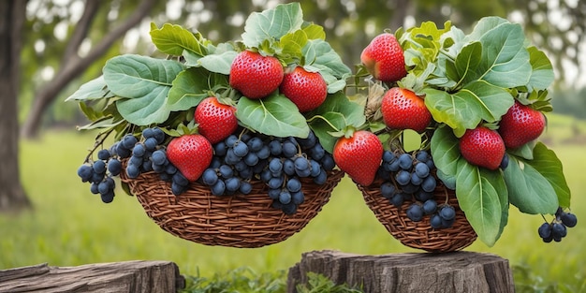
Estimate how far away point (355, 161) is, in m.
1.074
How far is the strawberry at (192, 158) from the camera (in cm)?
106.0
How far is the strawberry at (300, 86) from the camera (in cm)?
108.3
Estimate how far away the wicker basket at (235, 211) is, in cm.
109.9
